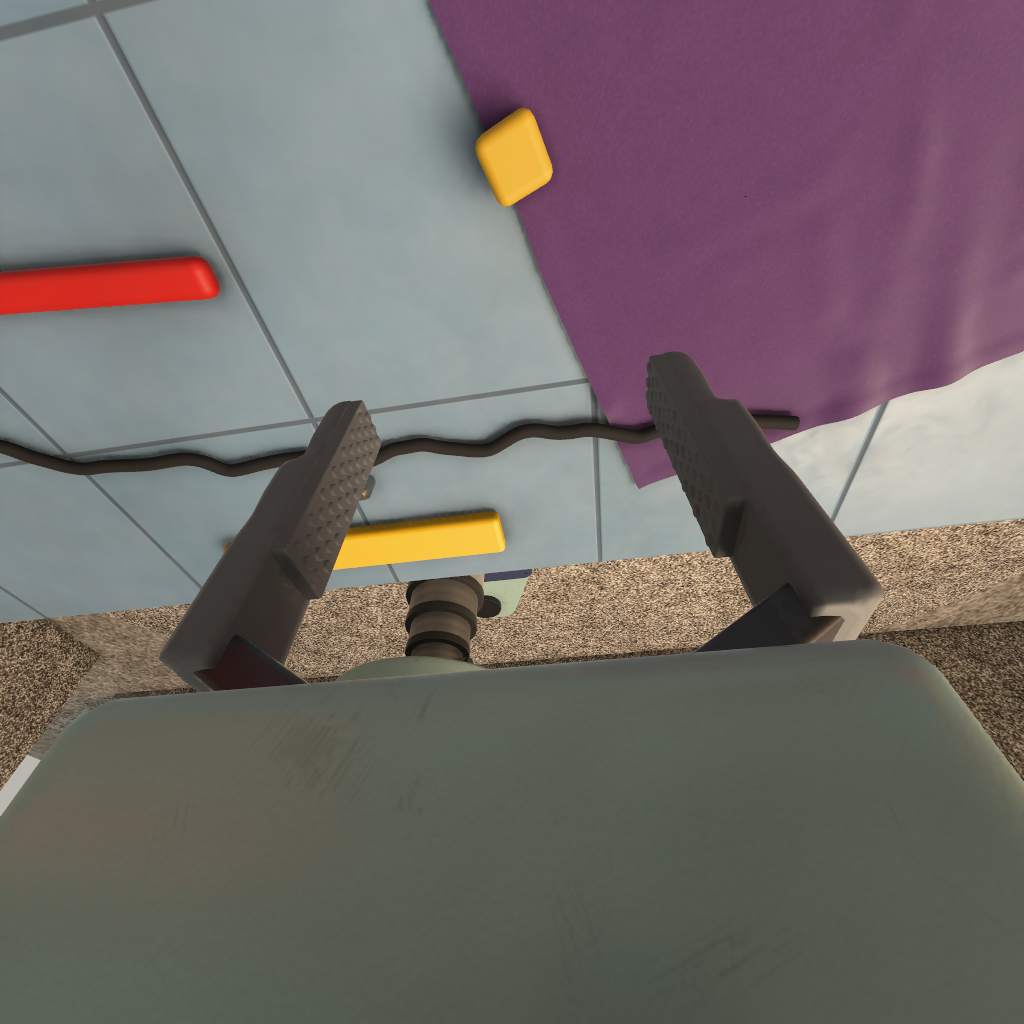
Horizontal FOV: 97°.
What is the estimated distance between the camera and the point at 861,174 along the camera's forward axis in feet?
0.88

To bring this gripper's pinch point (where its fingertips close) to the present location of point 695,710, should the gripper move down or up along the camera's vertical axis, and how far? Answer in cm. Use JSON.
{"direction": "down", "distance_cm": 4.9}

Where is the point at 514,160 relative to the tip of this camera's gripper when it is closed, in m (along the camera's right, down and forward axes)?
(0.003, -0.153, 0.104)

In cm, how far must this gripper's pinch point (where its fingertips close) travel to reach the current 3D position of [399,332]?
24.2

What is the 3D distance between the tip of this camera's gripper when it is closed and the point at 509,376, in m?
0.24

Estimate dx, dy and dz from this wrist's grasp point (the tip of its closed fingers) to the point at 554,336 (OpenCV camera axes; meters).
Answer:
(0.034, -0.100, 0.206)

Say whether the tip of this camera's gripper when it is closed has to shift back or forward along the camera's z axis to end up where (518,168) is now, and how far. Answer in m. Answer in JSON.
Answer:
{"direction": "forward", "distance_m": 0.106}

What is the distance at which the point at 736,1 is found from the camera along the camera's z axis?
0.725 ft

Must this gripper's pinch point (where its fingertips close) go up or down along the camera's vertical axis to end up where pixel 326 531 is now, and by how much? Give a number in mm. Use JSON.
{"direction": "down", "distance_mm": 37}

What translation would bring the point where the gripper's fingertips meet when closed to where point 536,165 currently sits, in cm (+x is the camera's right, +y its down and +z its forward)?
(1.5, -15.1, 10.5)

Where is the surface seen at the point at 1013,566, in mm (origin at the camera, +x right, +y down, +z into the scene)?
(1811, 197, 1616)

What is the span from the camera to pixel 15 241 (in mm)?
295

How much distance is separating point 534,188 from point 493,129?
0.03 meters

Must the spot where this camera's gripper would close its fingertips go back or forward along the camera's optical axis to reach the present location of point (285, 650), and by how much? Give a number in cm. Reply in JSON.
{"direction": "back", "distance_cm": 4.3}

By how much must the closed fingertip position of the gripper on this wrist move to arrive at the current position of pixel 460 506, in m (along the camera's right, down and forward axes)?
(-0.050, 0.027, 0.322)

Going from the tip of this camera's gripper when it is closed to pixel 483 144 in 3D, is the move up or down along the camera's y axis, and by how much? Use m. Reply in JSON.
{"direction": "up", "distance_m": 0.158}

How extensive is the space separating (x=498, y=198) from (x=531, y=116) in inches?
1.50

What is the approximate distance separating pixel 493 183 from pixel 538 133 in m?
0.03

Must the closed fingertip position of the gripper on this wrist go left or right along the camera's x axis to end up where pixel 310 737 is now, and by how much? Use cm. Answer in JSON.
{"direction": "left", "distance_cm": 1.7}

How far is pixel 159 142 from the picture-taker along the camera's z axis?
26.0cm
